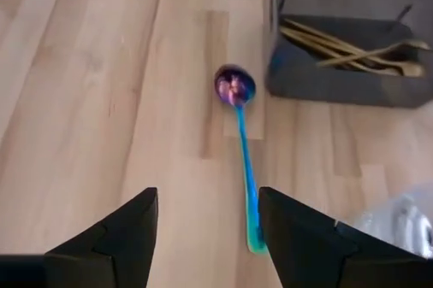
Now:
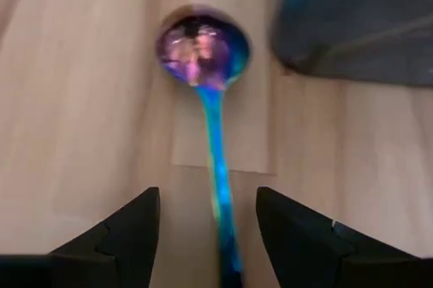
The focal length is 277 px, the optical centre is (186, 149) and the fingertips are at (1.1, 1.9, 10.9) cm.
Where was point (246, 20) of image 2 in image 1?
[253, 72]
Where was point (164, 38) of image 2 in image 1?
[216, 81]
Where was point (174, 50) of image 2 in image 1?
[221, 87]
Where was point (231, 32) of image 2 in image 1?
[246, 78]
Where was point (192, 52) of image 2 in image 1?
[229, 88]
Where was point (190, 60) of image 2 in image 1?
[228, 92]
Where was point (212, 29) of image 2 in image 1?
[237, 77]
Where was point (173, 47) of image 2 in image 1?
[220, 85]
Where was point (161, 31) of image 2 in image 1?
[214, 77]
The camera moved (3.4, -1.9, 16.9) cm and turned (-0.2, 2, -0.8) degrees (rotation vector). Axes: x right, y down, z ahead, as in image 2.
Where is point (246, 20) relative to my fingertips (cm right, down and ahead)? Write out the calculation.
In image 1: (253, 72)
Lens distortion: small
With the camera's turn undone = (253, 72) rotated by (0.2, -2, 0.8) degrees = (244, 72)
Shift in y = 72 - 20 = 52 px
Pixels from centre = 72 - 149 = -77 px
Depth = (focal length * move down - pixels from centre * move ahead) / shift = (277 * (-1.9) - (-77) * 16.9) / 52 = (-526.3 - (-1301.3)) / 52 = 775 / 52 = 14.9 cm
Right of the camera = (x - centre x) * depth / focal length = (246 - 186) * 14.9 / 277 = 3.2 cm
Down from the camera = (y - centre y) * depth / focal length = (20 - 149) * 14.9 / 277 = -6.9 cm
Offset = (right, down, depth) - fingertips = (3.2, -6.9, 14.9) - (1.1, 1.9, 10.9) = (2.1, -8.8, 4.0) cm
Between the fingers? no
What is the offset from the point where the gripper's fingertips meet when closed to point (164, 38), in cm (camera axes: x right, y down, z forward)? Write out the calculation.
In image 1: (216, 81)
Lens distortion: small
With the camera's turn undone = (216, 81) rotated by (0.2, -2, 0.8) degrees = (207, 81)
Shift in x = 207 - 164 = 43 px
Pixels from centre = 207 - 186 = 21 px
Depth = (focal length * move right - pixels from centre * move ahead) / shift = (277 * 3.4 - 21 * 16.9) / 43 = (941.8 - 354.9) / 43 = 586.9 / 43 = 13.6 cm
Right of the camera = (x - centre x) * depth / focal length = (164 - 186) * 13.6 / 277 = -1.1 cm
Down from the camera = (y - centre y) * depth / focal length = (38 - 149) * 13.6 / 277 = -5.4 cm
Offset = (right, down, depth) - fingertips = (-1.1, -5.4, 13.6) - (1.1, 1.9, 10.9) = (-2.2, -7.3, 2.7) cm
Between the fingers? no
